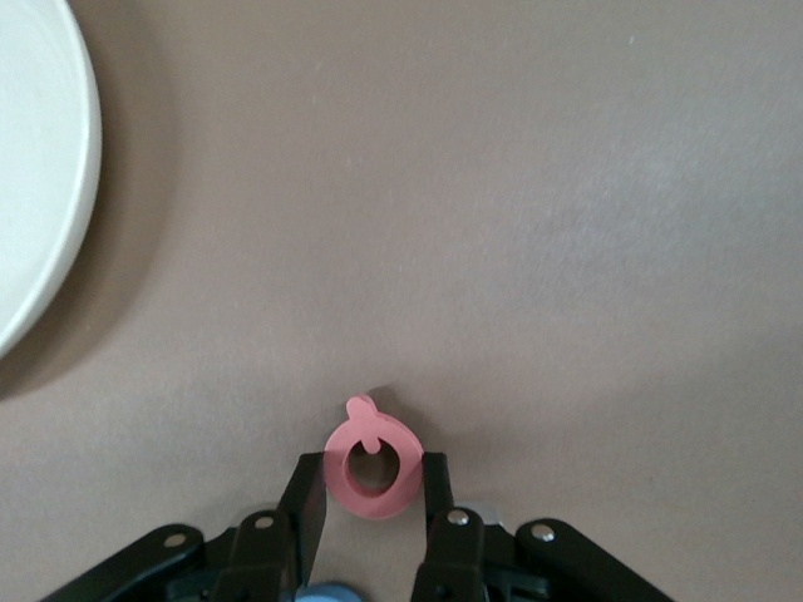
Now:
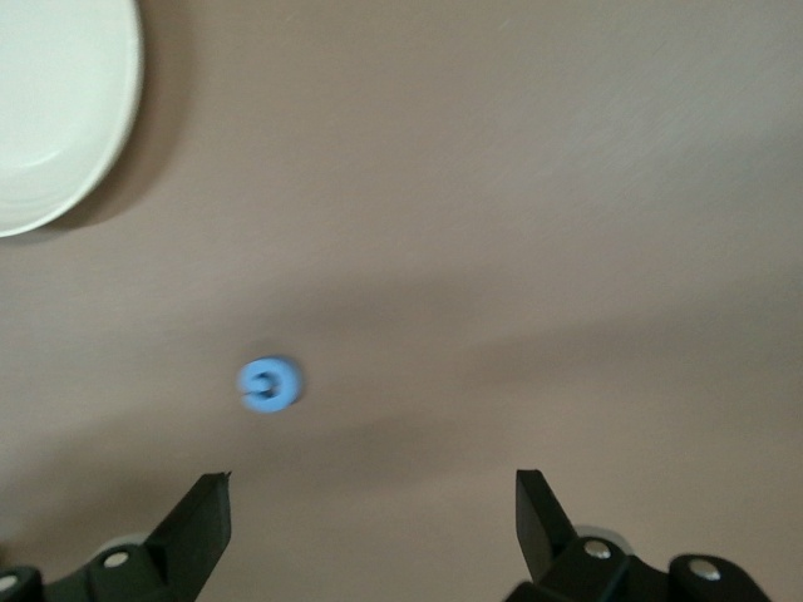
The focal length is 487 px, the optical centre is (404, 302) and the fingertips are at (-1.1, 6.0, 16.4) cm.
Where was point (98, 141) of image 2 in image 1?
[30, 266]
